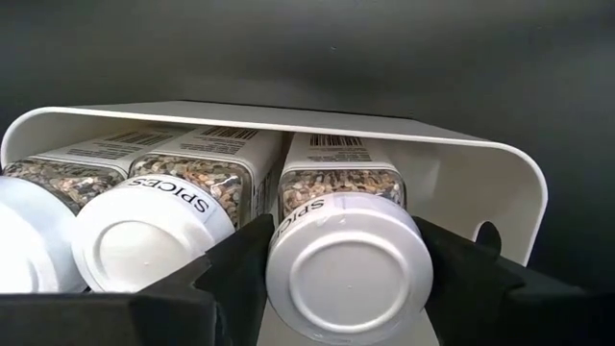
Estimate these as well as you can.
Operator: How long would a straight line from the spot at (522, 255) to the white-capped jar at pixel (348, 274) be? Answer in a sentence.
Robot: The distance is about 3.8 inches.
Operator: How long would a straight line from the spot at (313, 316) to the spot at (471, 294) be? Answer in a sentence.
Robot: The distance is about 1.5 inches.
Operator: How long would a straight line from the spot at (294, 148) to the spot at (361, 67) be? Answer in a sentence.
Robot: The distance is about 3.2 inches.
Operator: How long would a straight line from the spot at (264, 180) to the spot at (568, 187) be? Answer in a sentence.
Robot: The distance is about 8.2 inches.
